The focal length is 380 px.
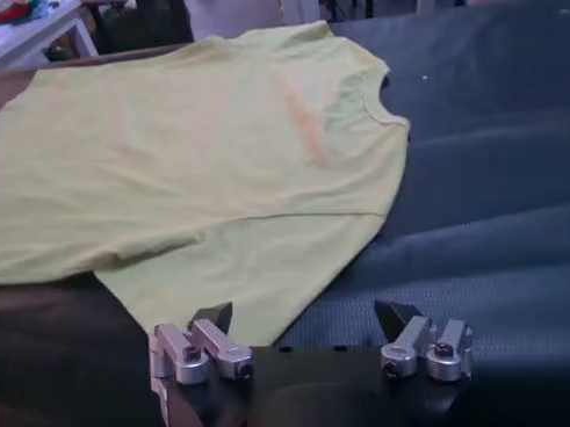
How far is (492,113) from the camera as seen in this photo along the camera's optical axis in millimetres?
396

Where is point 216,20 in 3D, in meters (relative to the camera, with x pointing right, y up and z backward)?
(-0.620, 1.746, -3.469)

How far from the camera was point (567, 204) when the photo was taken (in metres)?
0.292

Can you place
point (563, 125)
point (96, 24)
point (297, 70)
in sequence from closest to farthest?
1. point (563, 125)
2. point (297, 70)
3. point (96, 24)

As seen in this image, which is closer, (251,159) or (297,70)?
(251,159)

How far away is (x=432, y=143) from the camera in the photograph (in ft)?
1.222

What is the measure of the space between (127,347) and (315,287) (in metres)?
0.136

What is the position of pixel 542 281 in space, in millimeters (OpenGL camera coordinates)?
(169, -44, -247)

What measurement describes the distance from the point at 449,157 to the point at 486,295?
0.499ft

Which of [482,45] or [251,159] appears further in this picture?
[482,45]

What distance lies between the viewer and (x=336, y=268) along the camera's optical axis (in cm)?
27.7

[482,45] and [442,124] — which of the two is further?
[482,45]

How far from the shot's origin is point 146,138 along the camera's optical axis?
461 mm

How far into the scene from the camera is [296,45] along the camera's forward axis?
593mm

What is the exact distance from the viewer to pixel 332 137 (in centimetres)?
40.1

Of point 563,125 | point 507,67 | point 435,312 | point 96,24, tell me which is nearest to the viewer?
point 435,312

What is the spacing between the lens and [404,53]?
52.3cm

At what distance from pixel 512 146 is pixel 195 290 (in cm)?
30.9

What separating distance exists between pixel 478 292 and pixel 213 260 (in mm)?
192

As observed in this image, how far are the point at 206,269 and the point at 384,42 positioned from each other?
0.447 m

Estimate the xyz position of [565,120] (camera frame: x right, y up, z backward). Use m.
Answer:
(0.273, 0.091, -0.368)

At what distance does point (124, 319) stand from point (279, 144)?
228 mm

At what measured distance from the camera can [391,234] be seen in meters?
0.296
